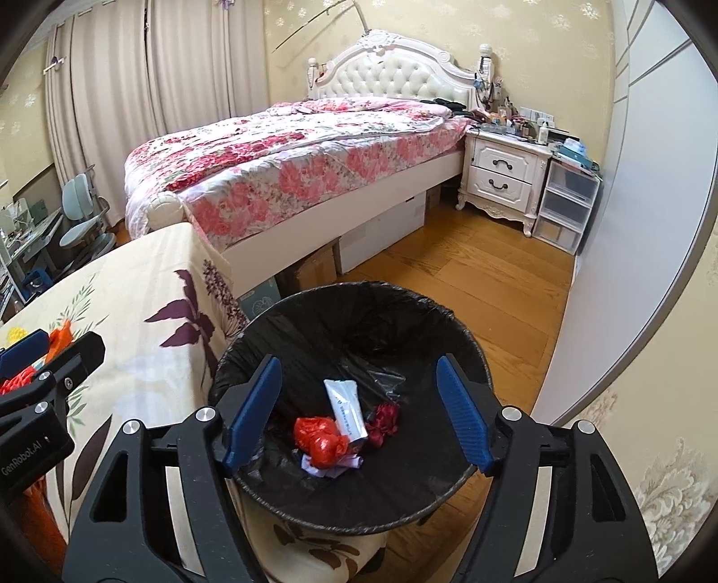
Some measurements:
What's the distance to pixel (432, 224) from the camera position?
1562 mm

Depth reading at pixel (155, 455)?
53 mm

Need to know the nearer one: pixel (142, 341) or pixel (229, 71).
pixel (142, 341)

How much farther off is pixel (469, 161) than pixel (238, 289)?
671 mm

